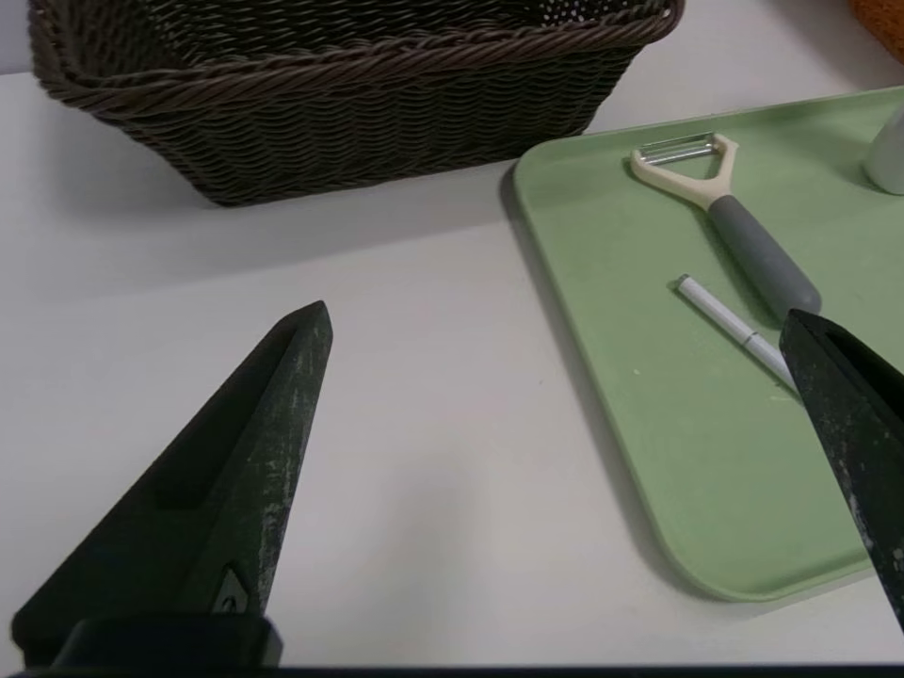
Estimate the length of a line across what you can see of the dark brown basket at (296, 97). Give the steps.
Physical size ≈ 25.4 cm
Edge pixels: (63, 102), (600, 102)
Size in pixels = 600 - 63 = 537 px
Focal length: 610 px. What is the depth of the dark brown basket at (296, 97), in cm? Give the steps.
Depth = focal length · physical size / size in pixels = 610 · 25.4 / 537 = 28.9 cm
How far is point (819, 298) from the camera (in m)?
0.294
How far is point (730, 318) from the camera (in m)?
0.300
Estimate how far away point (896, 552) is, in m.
0.086
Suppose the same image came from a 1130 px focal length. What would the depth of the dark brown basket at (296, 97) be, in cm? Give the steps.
Depth = focal length · physical size / size in pixels = 1130 · 25.4 / 537 = 53.4 cm
